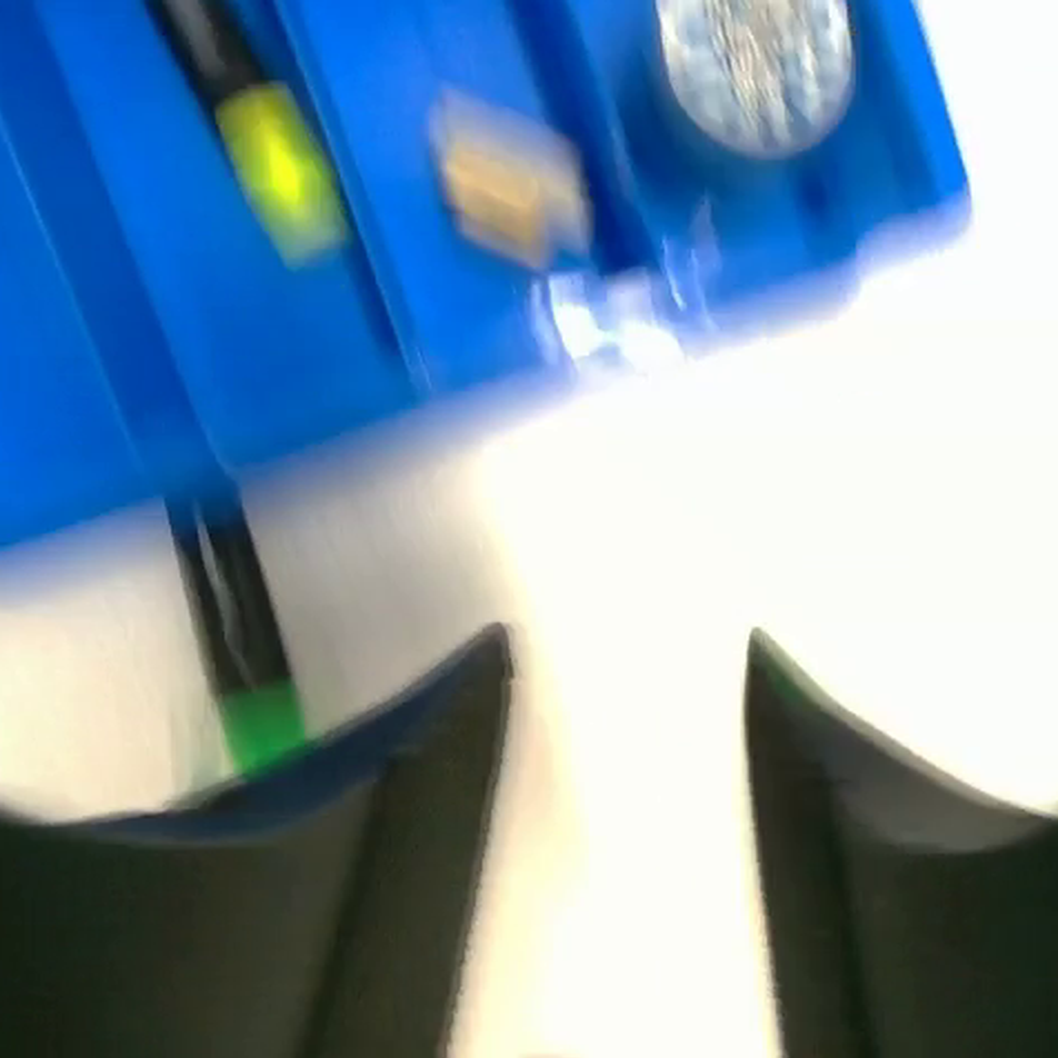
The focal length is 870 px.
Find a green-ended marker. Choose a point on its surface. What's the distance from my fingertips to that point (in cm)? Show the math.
Where the fingertips would meet: at (623, 644), depth ≈ 14.9 cm
Green-ended marker: at (247, 665), depth ≈ 29.8 cm
Forward = object depth − fingertip depth = 29.8 − 14.9 = 14.9 cm
Right of the fingertips ≈ -13.6 cm
Down from the fingertips ≈ 2.4 cm
Distance = √(forward² + right² + down²) = √(14.9² + (-13.6)² + 2.4²) = 20.3 cm
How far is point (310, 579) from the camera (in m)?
0.31
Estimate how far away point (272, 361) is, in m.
0.30
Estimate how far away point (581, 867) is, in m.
0.33
